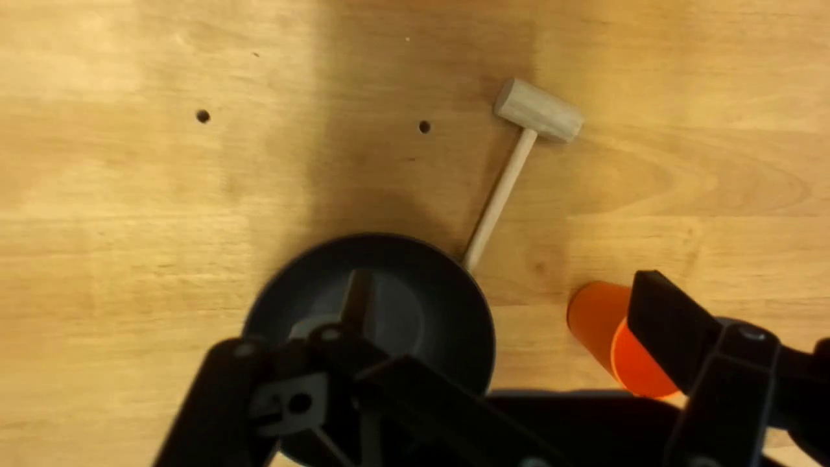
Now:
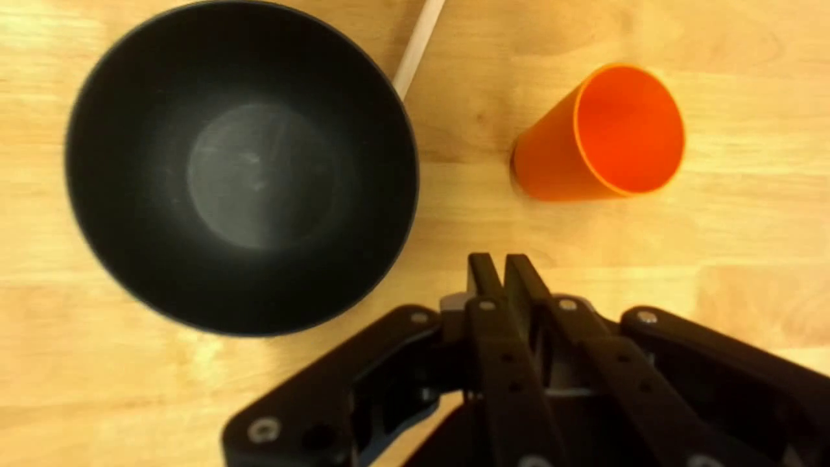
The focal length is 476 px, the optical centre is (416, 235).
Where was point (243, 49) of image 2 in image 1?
[359, 247]
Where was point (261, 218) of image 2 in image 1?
hidden
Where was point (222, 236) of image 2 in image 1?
hidden
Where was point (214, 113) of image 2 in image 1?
[329, 281]
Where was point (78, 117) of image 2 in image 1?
[249, 327]
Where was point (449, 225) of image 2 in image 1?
[511, 354]
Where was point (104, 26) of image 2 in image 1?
[247, 219]
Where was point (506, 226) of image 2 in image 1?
[559, 352]
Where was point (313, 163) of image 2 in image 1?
[404, 313]
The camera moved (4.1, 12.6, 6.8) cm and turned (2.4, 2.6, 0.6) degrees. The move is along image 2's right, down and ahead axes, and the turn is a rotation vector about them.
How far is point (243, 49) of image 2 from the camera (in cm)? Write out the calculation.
Same point in image 1: (359, 247)
Lens distortion: small
Without the rotation = (359, 247) rotated by (-2.4, -2.6, -0.6) degrees = (337, 268)
Disparity in y = 268 - 49 = 219 px
Pixels from centre = 268 - 235 = 33 px
Depth = (focal length * move down - pixels from centre * move ahead) / disparity = (476 * 12.6 - 33 * 6.8) / 219 = (5997.6 - 224.4) / 219 = 5773.2 / 219 = 26.4 cm
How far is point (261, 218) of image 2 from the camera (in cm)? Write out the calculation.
Same point in image 1: hidden, so can't triangulate
Estimated depth ≈ 30.7 cm
